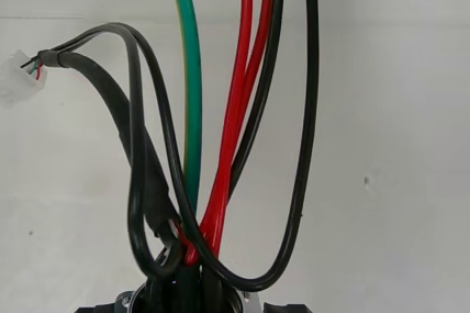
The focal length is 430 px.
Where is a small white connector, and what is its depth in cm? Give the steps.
Location: (9, 84)
Opposite edges: (6, 60), (29, 98)
Size in the image = √((29 - 6)² + (98 - 60)²) = 44 px
Real size ≈ 2.4 cm
Distance from the camera = focal length × real size / size in the image = 430 × 2.4 / 44 = 23.5 cm
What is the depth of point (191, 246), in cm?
9.5
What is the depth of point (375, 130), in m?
0.22
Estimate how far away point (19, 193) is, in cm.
21.3
